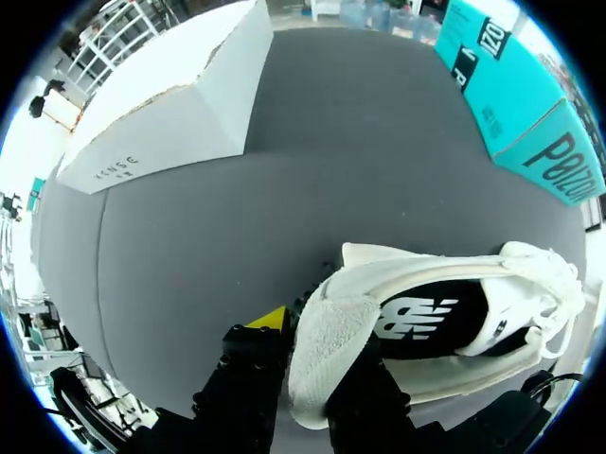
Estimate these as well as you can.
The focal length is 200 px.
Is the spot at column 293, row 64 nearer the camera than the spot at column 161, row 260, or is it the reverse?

spot at column 161, row 260

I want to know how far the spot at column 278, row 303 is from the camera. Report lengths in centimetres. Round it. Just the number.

16

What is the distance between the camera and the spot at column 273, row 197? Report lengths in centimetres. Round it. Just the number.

17

